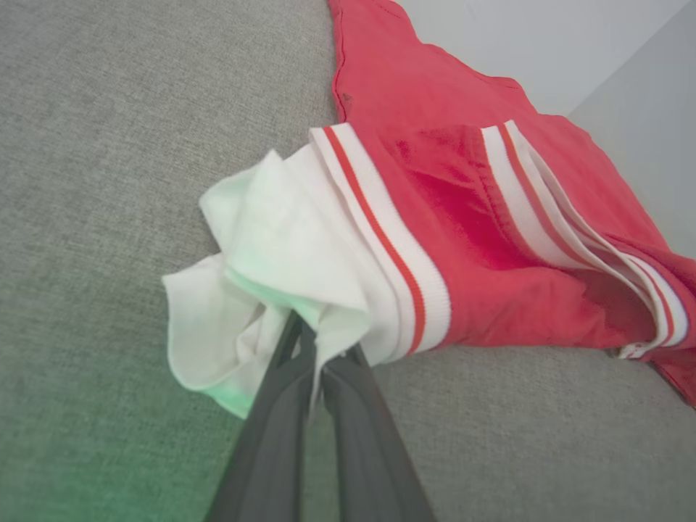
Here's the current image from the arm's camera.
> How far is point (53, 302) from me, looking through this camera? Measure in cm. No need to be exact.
9
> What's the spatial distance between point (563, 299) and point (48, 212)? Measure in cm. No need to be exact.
18
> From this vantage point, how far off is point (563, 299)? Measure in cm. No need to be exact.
15
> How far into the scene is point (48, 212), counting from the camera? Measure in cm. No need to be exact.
10
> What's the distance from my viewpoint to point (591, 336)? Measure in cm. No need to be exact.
17
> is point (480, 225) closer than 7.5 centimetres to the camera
No.
